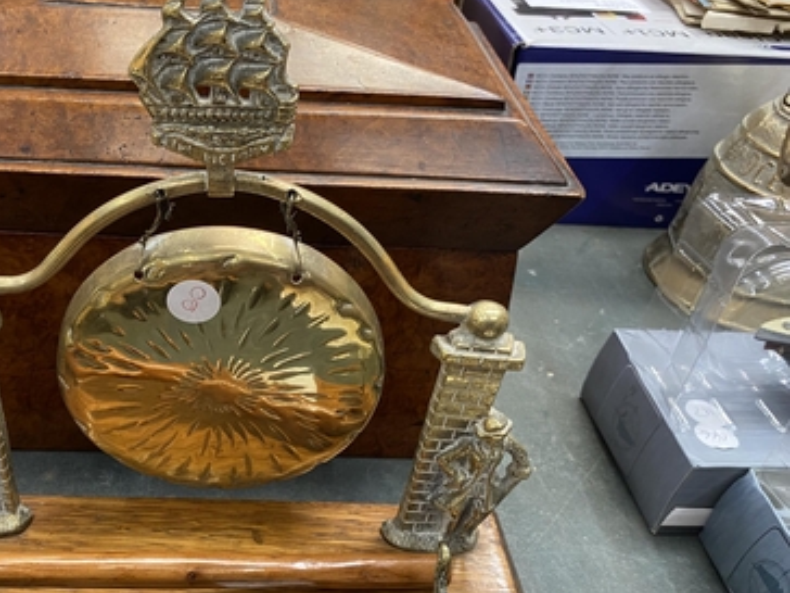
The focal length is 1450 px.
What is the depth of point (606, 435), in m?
0.814
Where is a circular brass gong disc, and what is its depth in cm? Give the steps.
Pixel: (222, 357)
Opposite edges: (61, 352), (383, 366)
Apparent span = sqrt((383 - 61)^2 + (366 - 352)^2) = 322 px
Actual span: about 13.7 cm
Depth = focal length * actual span / apparent span = 1450 * 13.7 / 322 = 61.7 cm
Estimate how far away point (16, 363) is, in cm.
73.9
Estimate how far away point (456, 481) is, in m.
0.647
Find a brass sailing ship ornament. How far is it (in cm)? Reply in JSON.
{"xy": [218, 81], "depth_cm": 54.0}
